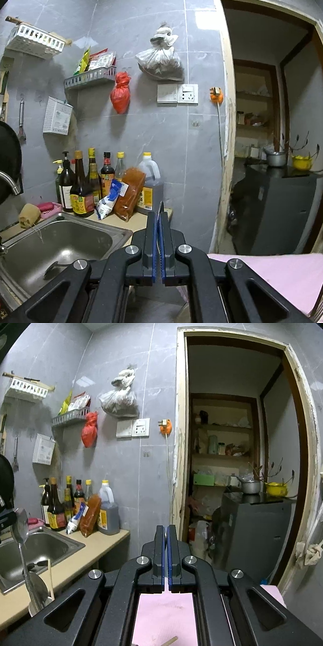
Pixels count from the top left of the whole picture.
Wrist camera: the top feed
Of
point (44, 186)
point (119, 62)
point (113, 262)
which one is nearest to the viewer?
point (113, 262)

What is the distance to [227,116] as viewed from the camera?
63.6 centimetres

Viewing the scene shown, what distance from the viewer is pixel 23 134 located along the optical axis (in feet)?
1.609

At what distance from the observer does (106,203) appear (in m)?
0.625

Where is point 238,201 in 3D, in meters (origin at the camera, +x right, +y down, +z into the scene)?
(0.800, 0.403, 1.542)

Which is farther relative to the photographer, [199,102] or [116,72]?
[116,72]

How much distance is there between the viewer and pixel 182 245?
0.075 metres

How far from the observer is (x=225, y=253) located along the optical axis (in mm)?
1385

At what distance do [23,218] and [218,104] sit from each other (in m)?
0.886

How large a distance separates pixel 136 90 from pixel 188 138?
32.2 centimetres

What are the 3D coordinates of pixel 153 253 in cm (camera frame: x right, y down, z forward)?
(-0.4, 4.4, 7.1)

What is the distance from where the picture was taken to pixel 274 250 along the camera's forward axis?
95.9 cm

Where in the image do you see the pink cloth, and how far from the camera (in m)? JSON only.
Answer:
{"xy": [280, 271], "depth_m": 0.287}

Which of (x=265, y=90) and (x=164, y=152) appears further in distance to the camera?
(x=265, y=90)

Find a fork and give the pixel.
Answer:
(322, 304)

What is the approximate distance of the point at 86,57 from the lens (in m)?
0.654

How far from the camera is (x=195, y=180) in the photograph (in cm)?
69.5

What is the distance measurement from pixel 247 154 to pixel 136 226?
1.651 meters

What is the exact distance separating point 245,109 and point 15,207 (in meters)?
2.262
